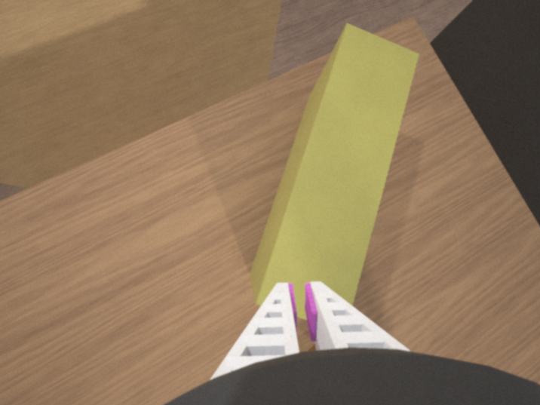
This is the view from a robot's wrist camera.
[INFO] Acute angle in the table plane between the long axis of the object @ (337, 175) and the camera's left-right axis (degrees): 71
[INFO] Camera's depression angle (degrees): 80
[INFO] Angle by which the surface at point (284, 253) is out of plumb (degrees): 90
